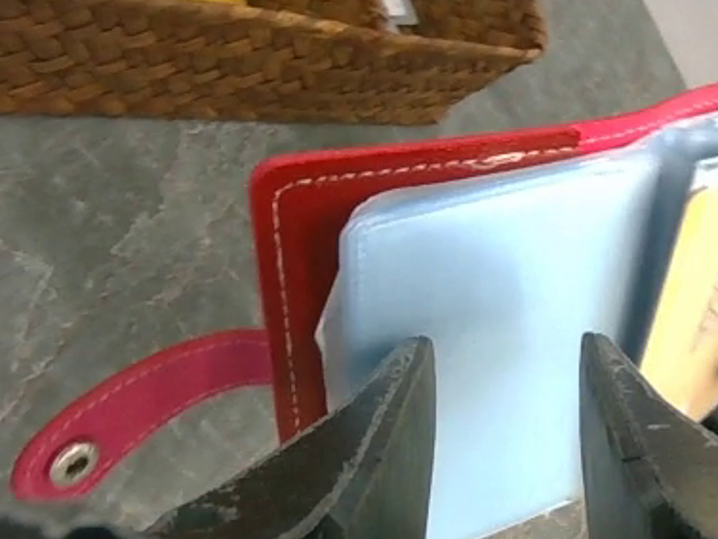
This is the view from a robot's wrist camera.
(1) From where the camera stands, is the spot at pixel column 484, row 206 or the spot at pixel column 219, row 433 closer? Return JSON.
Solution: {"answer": "spot at pixel column 484, row 206"}
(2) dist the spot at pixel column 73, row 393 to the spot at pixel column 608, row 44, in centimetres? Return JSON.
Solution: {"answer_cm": 46.1}
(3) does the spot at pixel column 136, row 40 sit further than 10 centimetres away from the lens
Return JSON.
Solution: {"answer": true}
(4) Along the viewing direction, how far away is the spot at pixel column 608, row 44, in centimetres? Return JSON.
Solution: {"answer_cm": 58.9}
